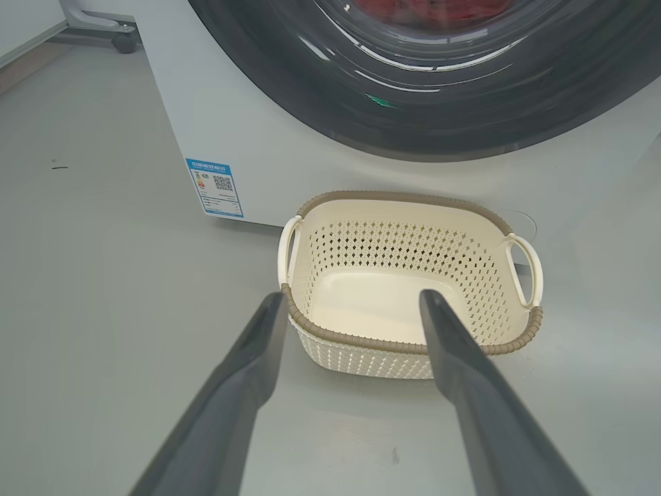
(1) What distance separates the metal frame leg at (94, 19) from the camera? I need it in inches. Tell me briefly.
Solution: It's about 33.7 inches away.
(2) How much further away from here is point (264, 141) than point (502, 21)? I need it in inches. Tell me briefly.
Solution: Close to 4.3 inches.
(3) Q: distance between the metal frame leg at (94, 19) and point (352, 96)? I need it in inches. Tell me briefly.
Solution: Around 35.2 inches.
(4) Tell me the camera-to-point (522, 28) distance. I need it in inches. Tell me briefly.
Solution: Its depth is about 11.8 inches.
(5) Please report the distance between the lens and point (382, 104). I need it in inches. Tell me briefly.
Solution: It's 13.5 inches away.
